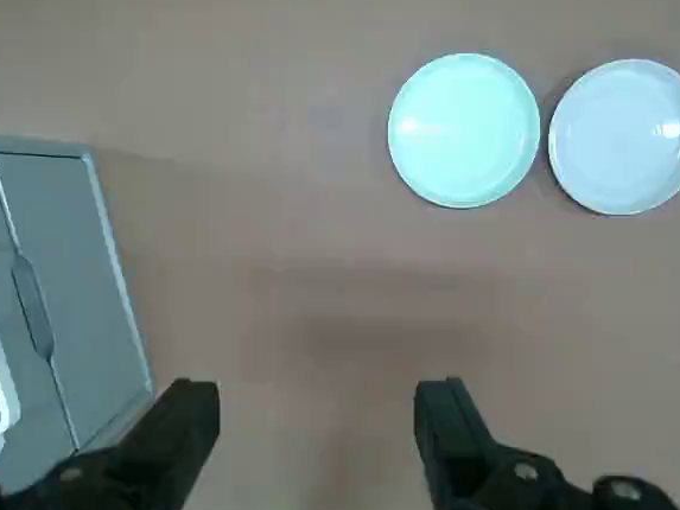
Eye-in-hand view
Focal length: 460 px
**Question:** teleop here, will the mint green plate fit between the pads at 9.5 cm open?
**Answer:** no

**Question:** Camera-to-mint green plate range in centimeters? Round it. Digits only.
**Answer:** 57

